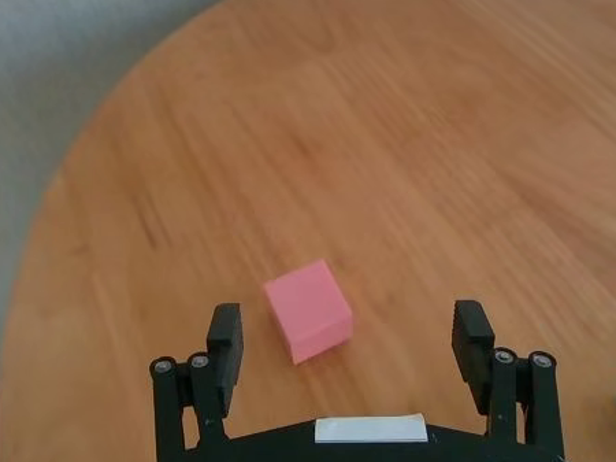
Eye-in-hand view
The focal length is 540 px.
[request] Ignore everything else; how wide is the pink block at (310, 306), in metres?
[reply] It's about 0.030 m across.
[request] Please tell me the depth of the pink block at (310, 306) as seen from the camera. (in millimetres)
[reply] I'd estimate 235 mm.
